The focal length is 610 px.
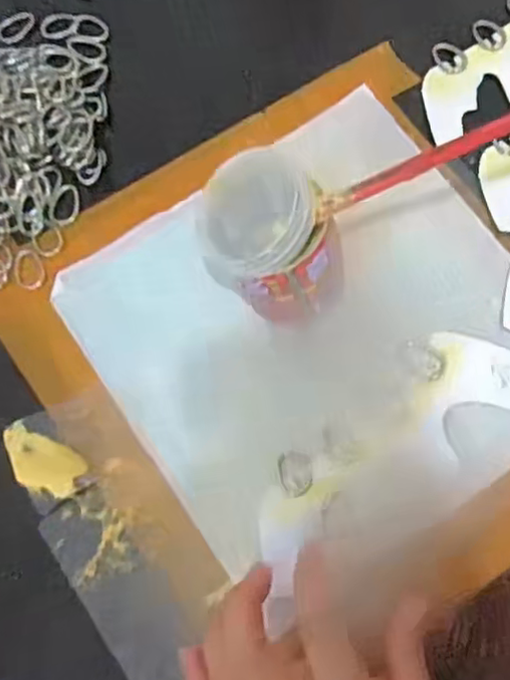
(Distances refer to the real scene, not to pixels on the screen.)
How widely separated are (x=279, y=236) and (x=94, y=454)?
180 millimetres

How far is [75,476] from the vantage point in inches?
15.51

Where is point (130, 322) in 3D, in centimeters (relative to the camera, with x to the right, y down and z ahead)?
(-7.4, -0.5, 42.7)

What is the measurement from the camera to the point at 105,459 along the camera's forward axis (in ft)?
1.307

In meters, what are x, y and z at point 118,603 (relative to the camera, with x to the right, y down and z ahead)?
(-0.078, 0.157, 0.365)

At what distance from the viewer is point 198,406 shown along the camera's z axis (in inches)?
15.58

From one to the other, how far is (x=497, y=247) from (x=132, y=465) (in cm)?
26.8

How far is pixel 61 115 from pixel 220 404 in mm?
233

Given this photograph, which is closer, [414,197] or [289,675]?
[289,675]

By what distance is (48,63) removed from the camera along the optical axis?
0.519 meters

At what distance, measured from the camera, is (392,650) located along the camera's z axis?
270mm

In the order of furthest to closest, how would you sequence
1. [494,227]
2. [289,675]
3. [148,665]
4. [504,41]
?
[504,41] → [494,227] → [148,665] → [289,675]

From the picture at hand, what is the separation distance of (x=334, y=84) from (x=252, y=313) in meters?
0.183

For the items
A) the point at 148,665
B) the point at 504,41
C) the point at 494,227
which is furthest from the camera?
the point at 504,41

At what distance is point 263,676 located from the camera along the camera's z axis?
26.3 cm

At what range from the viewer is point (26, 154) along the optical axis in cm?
48.8

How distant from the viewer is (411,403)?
360mm

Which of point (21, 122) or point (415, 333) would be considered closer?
point (415, 333)

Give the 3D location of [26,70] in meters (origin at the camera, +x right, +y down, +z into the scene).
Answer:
(-0.146, -0.176, 0.512)

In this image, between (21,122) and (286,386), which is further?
(21,122)

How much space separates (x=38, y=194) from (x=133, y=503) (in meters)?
0.223

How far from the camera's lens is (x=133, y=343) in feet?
1.383

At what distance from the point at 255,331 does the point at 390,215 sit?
11.9 centimetres
